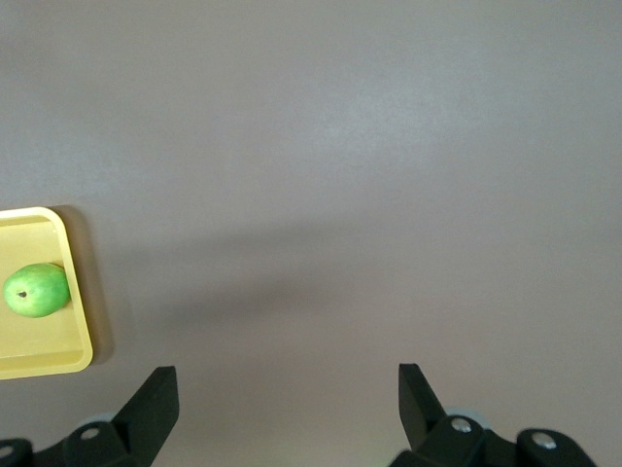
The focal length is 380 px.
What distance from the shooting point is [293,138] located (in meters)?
0.55

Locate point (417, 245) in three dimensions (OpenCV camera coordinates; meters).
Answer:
(0.157, 0.016, 0.566)

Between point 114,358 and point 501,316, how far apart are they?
0.63 m

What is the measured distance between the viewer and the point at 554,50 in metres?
0.51

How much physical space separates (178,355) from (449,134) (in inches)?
21.35

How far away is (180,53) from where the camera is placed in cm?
53.1

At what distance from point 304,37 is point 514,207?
1.276 ft

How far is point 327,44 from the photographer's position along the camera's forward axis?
20.54 inches

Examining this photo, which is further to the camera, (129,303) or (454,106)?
(129,303)

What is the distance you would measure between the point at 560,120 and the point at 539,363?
372mm

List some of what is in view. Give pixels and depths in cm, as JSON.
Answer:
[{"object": "apple", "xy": [36, 290], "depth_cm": 53.0}]

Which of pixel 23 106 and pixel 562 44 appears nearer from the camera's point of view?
pixel 562 44

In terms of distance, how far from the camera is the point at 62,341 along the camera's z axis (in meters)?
0.61

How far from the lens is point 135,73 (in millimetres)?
538

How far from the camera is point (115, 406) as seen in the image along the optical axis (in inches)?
24.90

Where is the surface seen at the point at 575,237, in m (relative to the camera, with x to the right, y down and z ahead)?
(0.391, 0.004, 0.555)

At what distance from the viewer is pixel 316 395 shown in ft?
2.02

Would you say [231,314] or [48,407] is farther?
[48,407]
